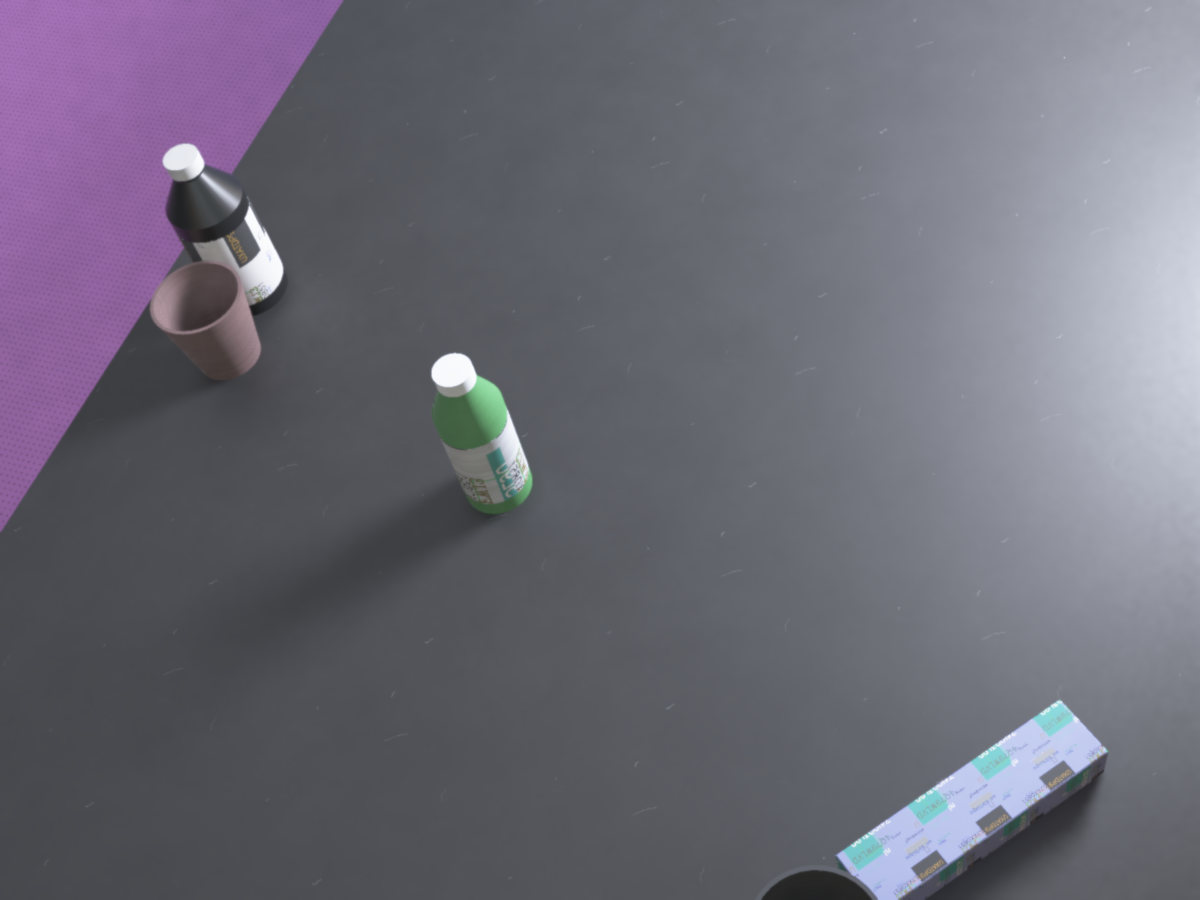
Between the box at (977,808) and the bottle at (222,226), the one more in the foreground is the box.
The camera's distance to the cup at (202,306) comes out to 1.38 meters.
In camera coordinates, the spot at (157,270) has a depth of 2.38 meters.
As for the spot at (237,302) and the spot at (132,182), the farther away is the spot at (132,182).
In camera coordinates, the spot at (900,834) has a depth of 1.01 meters.
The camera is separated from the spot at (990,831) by 1.00 meters.
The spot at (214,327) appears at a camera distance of 1.31 meters.
